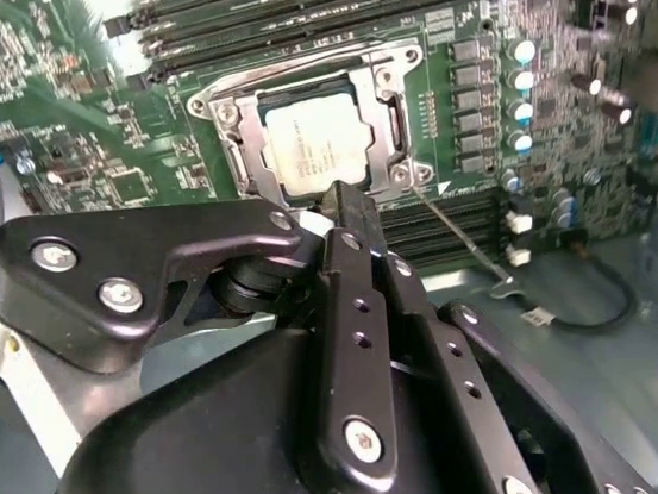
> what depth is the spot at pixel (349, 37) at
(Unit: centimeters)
Approx. 19.2 centimeters.
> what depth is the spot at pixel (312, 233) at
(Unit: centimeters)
Approx. 12.4 centimeters.
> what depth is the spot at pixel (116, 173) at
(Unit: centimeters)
Approx. 21.9 centimeters.
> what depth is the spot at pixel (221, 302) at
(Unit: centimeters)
Approx. 10.7 centimeters.
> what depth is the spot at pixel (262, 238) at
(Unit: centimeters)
Approx. 10.2 centimeters.
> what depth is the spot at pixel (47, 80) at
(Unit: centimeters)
Approx. 19.3 centimeters.
